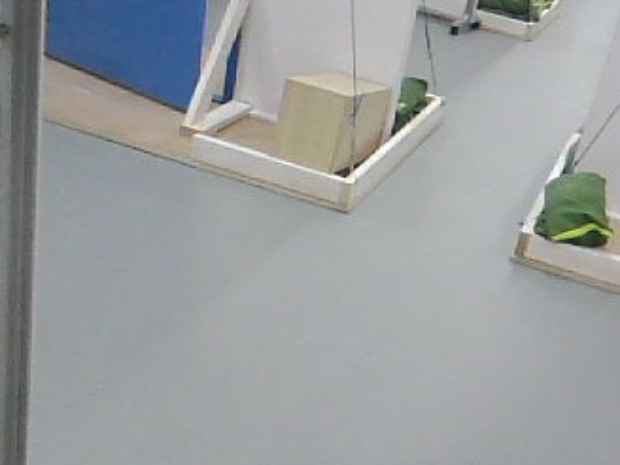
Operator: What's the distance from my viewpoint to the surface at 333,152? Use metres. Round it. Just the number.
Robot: 2.76
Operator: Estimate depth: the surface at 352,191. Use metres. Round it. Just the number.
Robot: 2.75
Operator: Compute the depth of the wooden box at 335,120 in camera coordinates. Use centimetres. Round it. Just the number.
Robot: 273
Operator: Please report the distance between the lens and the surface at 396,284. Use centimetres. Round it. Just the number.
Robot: 239
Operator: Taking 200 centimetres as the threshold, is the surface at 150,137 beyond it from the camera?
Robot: yes
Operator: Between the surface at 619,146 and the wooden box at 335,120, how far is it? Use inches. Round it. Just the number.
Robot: 37
